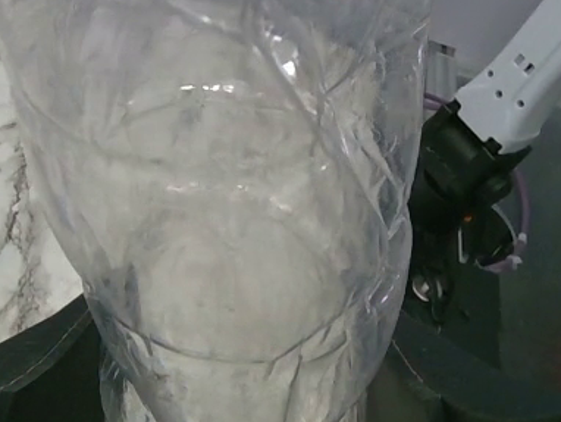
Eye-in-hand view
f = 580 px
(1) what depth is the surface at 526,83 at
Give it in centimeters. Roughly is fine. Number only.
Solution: 44
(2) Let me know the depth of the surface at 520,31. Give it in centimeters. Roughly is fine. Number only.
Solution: 43
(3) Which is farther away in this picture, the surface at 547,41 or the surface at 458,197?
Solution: surface at 458,197
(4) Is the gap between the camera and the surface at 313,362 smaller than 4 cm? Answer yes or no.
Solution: no
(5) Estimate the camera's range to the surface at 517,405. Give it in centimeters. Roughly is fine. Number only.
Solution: 7
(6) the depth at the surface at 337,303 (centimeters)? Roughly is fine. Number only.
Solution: 8
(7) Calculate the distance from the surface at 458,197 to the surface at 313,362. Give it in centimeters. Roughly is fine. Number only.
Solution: 46
